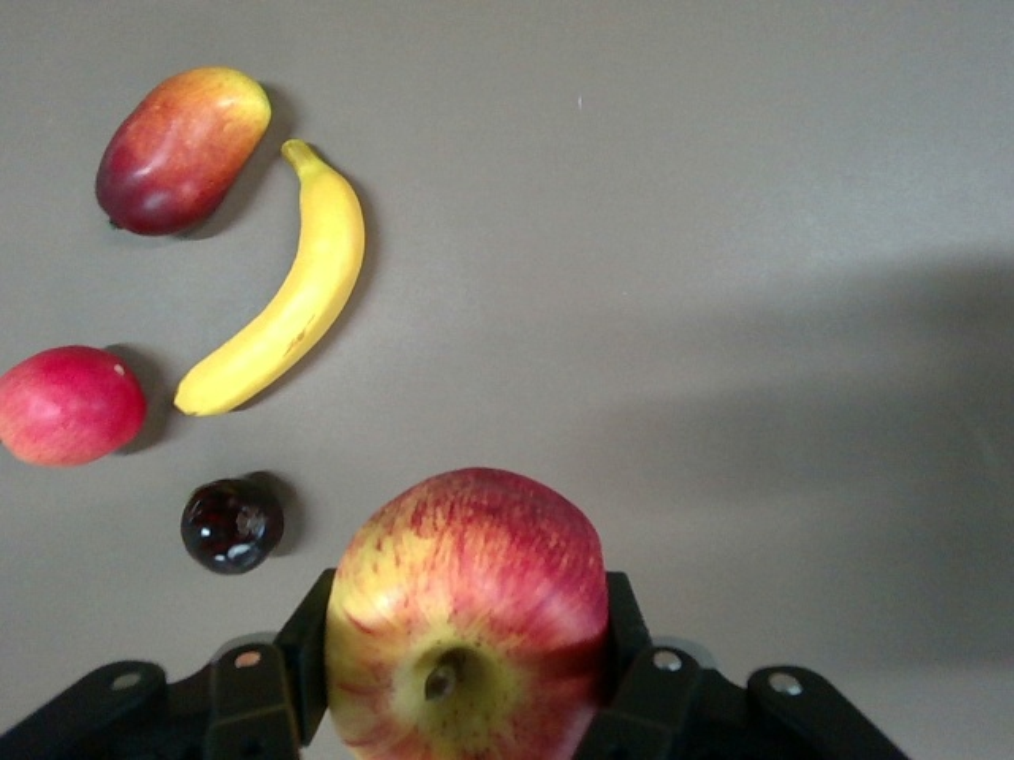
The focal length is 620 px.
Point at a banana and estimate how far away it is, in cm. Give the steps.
Position in the image: (262, 352)
Edge pixels: (234, 409), (337, 171)
Apparent size = sqrt((337 - 234)**2 + (409 - 171)**2) = 259 px
Real size ~ 16.6 cm
Depth = focal length * real size / apparent size = 620 * 16.6 / 259 = 39.7 cm
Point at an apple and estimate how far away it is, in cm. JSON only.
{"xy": [469, 600], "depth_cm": 12.0}
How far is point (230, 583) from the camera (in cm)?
43.7
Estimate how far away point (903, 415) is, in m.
0.399
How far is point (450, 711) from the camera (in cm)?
12.8
